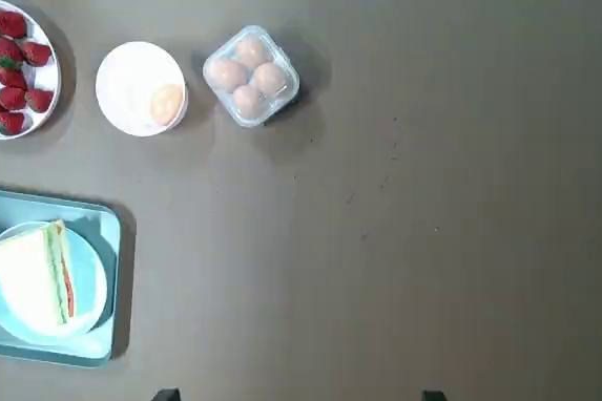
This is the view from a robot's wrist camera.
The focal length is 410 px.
In the camera's view, should the gripper head right or left to get from the egg at x=226, y=74 to the sandwich at x=29, y=265?
=> left
From the camera's view, which side of the egg at x=226, y=74 should I push, right or left, to slide it toward the sandwich at x=29, y=265?
=> right
Cropping in from just one edge, from which edge, bottom or top, would the egg at x=226, y=74 survive longer than the sandwich at x=29, y=265?
=> bottom
